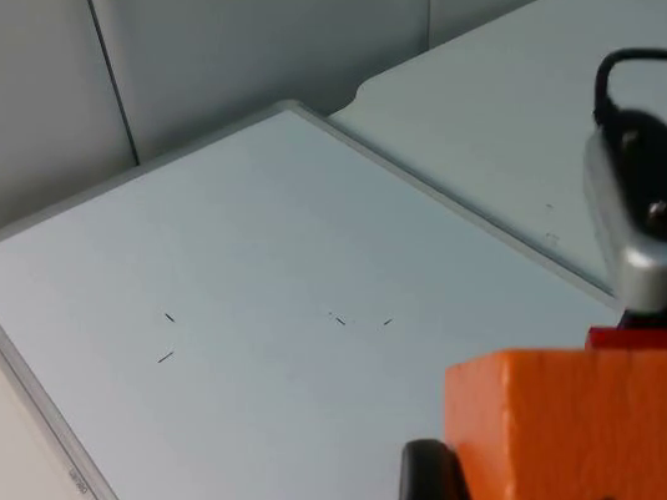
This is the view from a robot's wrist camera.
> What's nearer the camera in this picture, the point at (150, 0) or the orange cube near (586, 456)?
The orange cube near (586, 456)
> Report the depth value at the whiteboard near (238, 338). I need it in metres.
~0.584 metres
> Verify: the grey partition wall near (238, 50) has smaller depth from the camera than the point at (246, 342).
No
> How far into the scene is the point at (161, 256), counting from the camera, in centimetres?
~66.6 centimetres
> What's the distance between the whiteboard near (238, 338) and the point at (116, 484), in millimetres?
~140 millimetres
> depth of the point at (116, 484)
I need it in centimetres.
~49.6 centimetres
